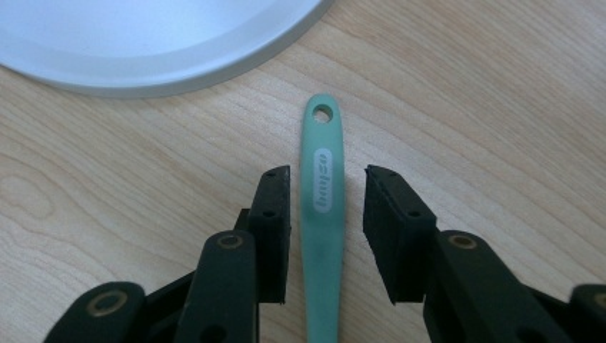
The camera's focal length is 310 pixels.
From the camera, how far is pixel 309,270 (inches)? Round it. Use a full sentence.

The z-distance from the camera to pixel 309,270 is 5 in.

What distance is there between the slim mint-green plastic handle located at 323,207 and pixel 163,273 (inches)? Round it. Use a full sentence.

As the crow flies, the slim mint-green plastic handle located at 323,207 to pixel 163,273 is 3 in.

The slim mint-green plastic handle located at 323,207 is how far from the camera (inches)? Round it. Use a full sentence.

The camera is separated from the slim mint-green plastic handle located at 323,207 by 5 in.

What is the depth value of the pale wooden table located at 499,106 (inches)? Round it. Use a full sentence.

In this image, the depth of the pale wooden table located at 499,106 is roughly 5 in.

